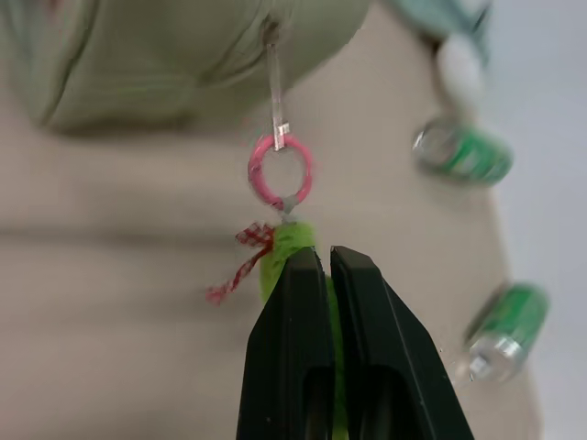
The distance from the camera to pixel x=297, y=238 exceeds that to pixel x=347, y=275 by 0.029 meters.
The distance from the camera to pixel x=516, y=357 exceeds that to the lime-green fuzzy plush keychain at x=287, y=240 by 0.267 meters.
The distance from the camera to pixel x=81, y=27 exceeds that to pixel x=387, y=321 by 0.041 meters.
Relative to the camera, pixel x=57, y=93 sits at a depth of 0.136 meters.
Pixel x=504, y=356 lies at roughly 0.368 meters from the camera.
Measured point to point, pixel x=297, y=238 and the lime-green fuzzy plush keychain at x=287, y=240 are 0.003 meters apart.
